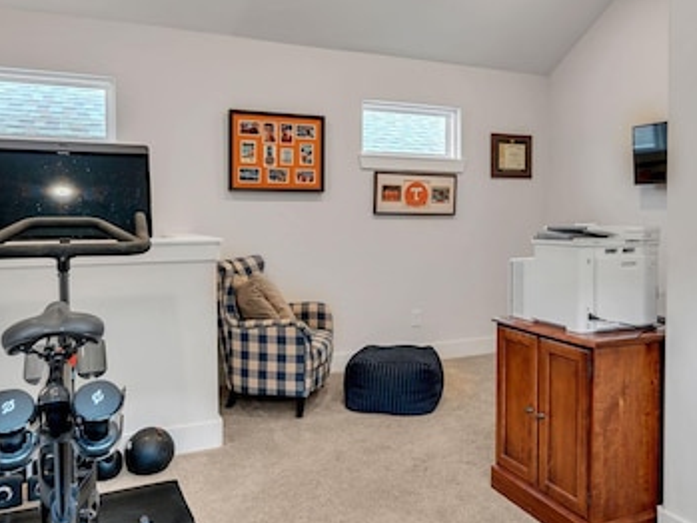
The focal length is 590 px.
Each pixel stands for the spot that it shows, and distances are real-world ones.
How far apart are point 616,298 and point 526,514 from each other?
0.93 m

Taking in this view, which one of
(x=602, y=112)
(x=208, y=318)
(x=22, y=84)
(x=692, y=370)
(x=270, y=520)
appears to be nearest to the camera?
(x=692, y=370)

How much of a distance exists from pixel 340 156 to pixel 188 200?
1159mm

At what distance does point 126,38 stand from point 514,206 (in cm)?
328

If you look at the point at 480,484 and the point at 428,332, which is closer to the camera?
the point at 480,484

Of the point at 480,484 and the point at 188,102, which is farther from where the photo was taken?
the point at 188,102

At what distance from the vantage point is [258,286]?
375 centimetres

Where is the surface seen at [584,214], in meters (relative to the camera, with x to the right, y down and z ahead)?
(1.95, -0.39, 4.77)

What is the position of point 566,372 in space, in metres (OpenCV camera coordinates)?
(0.81, 0.41, 2.17)

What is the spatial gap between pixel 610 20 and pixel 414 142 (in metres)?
1.79

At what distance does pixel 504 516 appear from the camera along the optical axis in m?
2.37

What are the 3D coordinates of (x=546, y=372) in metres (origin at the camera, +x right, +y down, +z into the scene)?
(0.77, 0.43, 2.28)

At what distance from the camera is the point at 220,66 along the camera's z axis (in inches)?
161

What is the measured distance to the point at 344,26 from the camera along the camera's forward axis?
420 cm

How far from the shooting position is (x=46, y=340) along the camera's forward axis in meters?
1.31

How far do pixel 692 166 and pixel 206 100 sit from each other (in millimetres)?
3095

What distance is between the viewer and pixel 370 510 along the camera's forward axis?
246 cm

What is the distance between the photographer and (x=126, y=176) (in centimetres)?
172

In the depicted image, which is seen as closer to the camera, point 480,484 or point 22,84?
point 480,484

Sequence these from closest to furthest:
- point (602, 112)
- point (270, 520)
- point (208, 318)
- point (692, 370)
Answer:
1. point (692, 370)
2. point (270, 520)
3. point (208, 318)
4. point (602, 112)

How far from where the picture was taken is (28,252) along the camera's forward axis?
1314 mm

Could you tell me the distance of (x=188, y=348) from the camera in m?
3.01

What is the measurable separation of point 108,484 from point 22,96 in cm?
242
